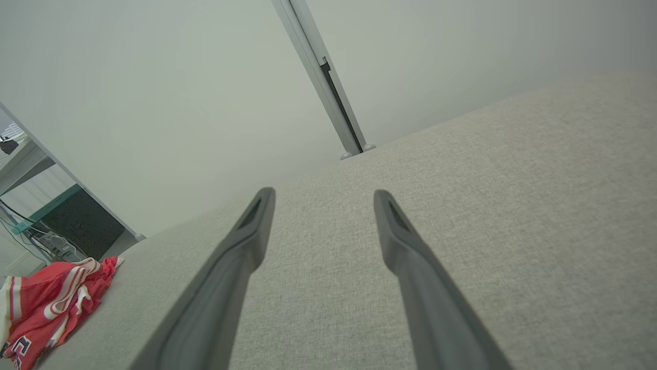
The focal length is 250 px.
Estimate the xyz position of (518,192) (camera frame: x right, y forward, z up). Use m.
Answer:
(0.167, 0.216, -0.009)

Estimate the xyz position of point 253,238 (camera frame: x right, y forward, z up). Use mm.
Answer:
(-24, 80, -18)

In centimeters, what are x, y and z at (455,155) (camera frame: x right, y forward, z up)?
(15.3, 30.0, 3.1)

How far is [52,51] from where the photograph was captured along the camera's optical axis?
0.684 metres

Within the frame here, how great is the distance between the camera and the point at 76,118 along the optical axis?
788 mm

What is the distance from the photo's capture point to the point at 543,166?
0.744 ft

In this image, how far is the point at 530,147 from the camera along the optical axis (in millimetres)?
254

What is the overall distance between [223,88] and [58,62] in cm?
52.0

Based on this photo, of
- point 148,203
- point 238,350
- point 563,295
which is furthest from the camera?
point 148,203

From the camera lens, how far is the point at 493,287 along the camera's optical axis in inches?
6.49

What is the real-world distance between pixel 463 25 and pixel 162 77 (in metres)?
0.777

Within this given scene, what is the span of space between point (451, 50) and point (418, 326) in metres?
0.666

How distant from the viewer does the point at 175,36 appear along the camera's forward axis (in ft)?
2.065

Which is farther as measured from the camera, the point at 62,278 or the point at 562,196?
the point at 62,278

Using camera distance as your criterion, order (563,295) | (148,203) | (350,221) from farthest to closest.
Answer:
(148,203) > (350,221) > (563,295)

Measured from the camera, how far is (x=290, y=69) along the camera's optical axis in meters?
0.642

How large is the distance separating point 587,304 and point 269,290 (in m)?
0.242

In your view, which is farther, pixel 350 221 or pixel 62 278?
pixel 62 278

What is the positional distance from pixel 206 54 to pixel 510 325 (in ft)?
2.548

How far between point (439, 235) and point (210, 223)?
414 mm

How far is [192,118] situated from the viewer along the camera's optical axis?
745 millimetres

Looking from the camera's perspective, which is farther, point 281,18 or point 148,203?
point 148,203

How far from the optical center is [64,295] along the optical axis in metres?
0.391
